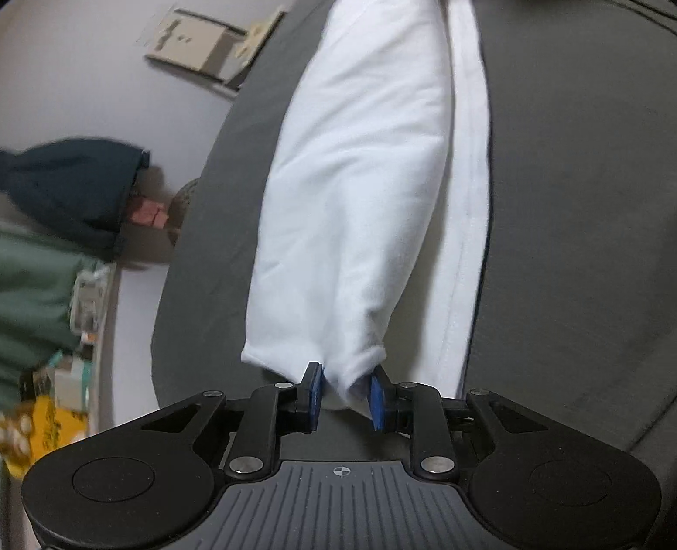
between the spot at pixel (431, 122) and the spot at pixel (152, 63) which is further from camera
Answer: spot at pixel (152, 63)
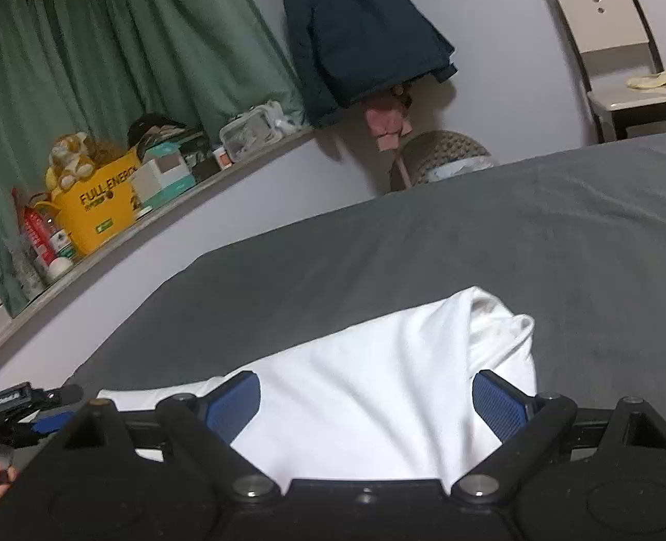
between the spot at pixel (496, 388) and the spot at pixel (159, 282) which is further from camera
Answer: spot at pixel (159, 282)
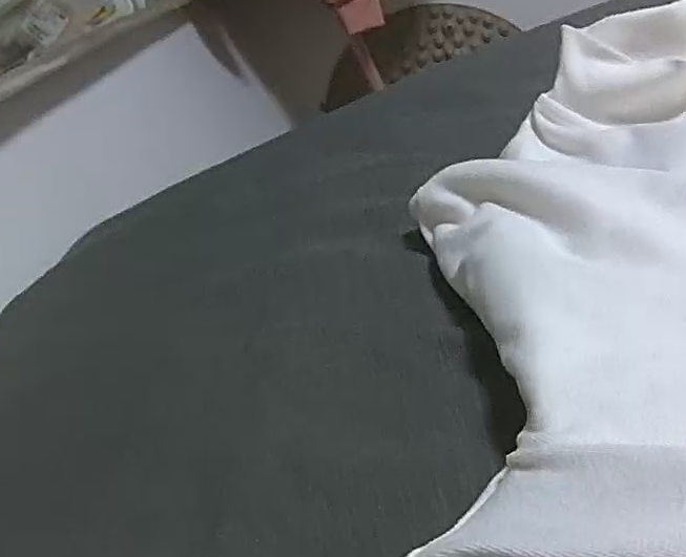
between the spot at pixel (471, 519) and the spot at pixel (264, 177) which is further from camera
Answer: spot at pixel (264, 177)
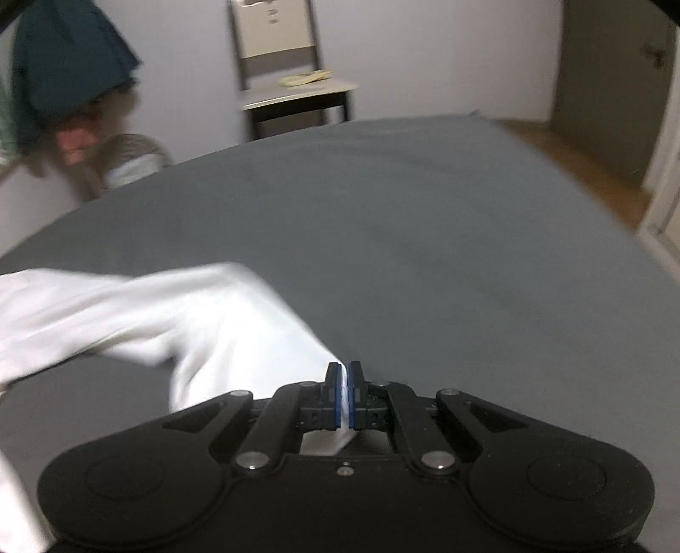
between the spot at pixel (452, 405) and the spot at pixel (89, 209) which is further from camera
Answer: spot at pixel (89, 209)
